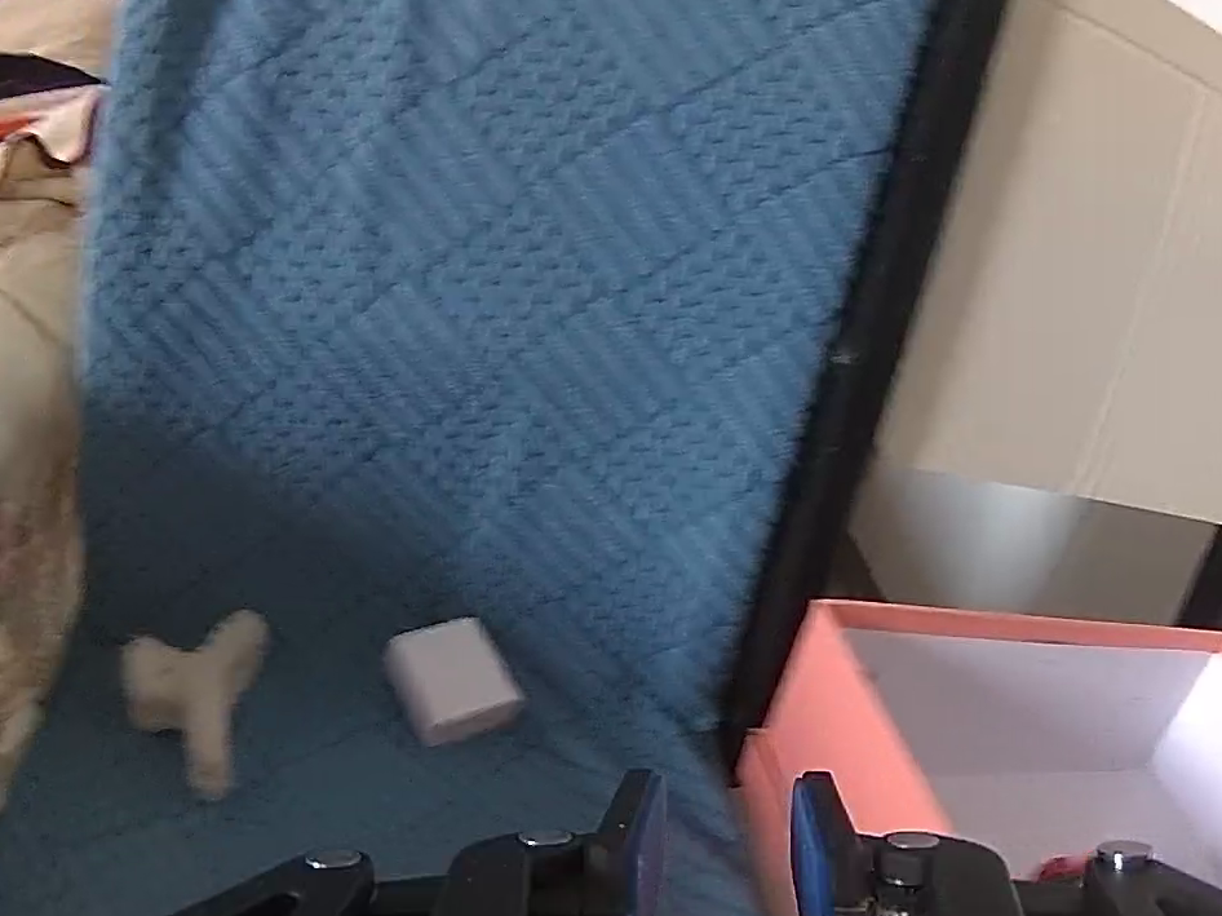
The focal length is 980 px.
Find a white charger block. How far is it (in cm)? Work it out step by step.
Pixel: (455, 686)
Edges: (427, 628), (478, 733)
Size in pixels = sqrt((478 - 427)^2 + (733 - 628)^2) = 117 px
Real size: about 5.9 cm
Distance from the camera = focal length * real size / size in pixels = 980 * 5.9 / 117 = 49.4 cm
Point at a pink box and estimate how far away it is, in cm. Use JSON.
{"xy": [1014, 734], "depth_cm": 55.3}
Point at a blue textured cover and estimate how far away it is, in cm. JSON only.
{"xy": [512, 80], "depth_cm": 36.6}
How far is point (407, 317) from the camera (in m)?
0.405
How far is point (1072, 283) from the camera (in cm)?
44.6
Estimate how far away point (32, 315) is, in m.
0.386
